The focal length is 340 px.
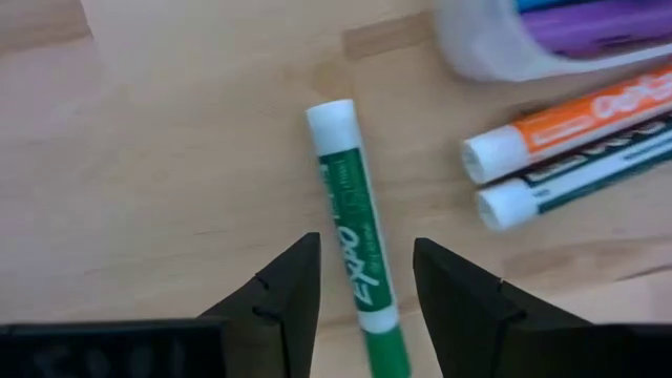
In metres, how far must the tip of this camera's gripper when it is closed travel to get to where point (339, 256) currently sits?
0.04

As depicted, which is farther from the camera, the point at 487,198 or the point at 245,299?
the point at 487,198

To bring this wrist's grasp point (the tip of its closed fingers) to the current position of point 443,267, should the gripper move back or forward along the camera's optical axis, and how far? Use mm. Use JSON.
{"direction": "back", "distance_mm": 27}

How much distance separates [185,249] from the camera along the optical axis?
0.15m

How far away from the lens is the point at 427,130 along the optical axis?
0.468 ft

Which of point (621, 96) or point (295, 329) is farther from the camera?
point (621, 96)

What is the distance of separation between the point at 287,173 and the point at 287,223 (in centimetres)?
2.1

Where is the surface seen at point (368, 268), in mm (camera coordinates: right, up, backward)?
(11, -29, -132)

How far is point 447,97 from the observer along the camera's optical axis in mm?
140

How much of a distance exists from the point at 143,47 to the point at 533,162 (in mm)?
159

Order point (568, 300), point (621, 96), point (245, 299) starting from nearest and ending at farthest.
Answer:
point (245, 299) < point (621, 96) < point (568, 300)

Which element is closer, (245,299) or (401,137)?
(245,299)

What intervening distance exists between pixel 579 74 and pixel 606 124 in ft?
0.09

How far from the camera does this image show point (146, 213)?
0.478ft

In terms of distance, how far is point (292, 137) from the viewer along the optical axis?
0.14 m

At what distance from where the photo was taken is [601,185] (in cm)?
13.0

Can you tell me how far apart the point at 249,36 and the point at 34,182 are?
110mm

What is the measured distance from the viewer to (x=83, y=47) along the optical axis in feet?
0.44

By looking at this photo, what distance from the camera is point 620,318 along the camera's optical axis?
0.518 ft

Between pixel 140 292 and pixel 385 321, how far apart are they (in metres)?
0.11

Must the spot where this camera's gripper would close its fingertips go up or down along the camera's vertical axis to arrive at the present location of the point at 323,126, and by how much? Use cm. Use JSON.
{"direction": "up", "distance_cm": 4.4}

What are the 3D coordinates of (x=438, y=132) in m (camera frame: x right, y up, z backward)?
(0.042, 0.025, -0.143)

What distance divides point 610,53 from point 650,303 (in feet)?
0.38

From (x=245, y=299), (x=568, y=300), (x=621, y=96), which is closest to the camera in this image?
(x=245, y=299)

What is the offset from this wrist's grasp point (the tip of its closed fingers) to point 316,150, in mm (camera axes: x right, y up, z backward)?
(-19, 35, -21)

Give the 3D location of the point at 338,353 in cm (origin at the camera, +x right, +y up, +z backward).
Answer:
(0.0, -7.5, -15.8)

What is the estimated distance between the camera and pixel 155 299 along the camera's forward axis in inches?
5.99
